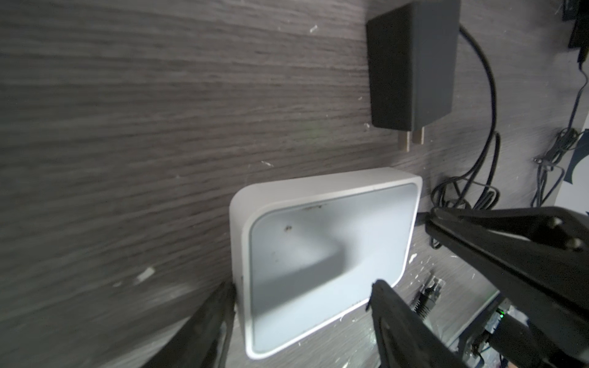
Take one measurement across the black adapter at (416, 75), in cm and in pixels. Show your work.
True size ≈ 4.0 cm
Edge pixels: (369, 75), (453, 75)
Apparent size = 453 - 369 = 84 px
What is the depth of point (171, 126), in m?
0.071
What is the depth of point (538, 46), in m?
0.206
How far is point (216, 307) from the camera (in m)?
0.076
